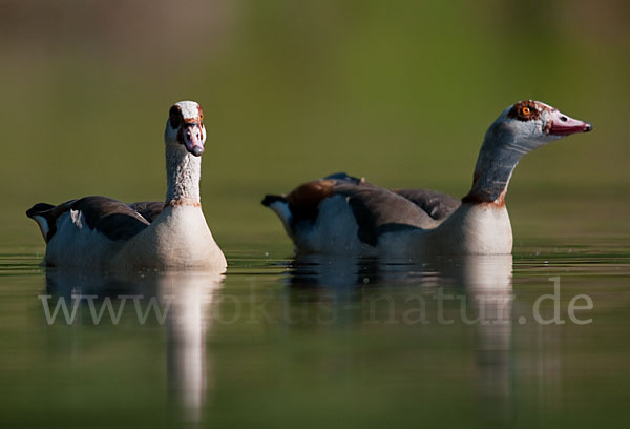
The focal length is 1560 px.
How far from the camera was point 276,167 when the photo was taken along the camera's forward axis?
3309cm

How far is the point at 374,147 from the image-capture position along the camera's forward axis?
134ft

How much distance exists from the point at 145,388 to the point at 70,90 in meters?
56.2

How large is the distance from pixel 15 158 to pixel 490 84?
1721 inches

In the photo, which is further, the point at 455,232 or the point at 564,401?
the point at 455,232

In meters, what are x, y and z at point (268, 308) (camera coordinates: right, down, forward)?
(-0.38, 0.77, 12.72)

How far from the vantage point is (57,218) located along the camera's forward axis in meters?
16.9

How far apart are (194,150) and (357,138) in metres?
30.5

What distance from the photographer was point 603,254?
17.2 meters

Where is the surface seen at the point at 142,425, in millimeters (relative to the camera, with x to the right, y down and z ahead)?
(-940, 1146, 8484)

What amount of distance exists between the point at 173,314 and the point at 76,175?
18.4 meters

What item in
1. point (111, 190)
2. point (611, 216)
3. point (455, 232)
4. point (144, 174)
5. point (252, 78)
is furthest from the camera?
point (252, 78)

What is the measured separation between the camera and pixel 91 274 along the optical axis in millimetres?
15195

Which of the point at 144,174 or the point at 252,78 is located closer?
the point at 144,174

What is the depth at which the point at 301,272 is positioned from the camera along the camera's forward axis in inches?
626

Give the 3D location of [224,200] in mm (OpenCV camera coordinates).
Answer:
(-1464, -229, 25125)

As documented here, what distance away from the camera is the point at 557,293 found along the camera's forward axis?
13711mm

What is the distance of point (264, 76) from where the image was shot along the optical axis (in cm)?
7881

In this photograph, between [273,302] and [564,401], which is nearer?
[564,401]

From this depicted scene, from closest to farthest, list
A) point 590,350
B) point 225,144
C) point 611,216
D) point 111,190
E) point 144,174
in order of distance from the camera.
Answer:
1. point 590,350
2. point 611,216
3. point 111,190
4. point 144,174
5. point 225,144

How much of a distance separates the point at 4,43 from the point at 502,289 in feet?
226

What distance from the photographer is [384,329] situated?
1160 centimetres

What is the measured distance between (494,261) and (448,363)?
6428mm
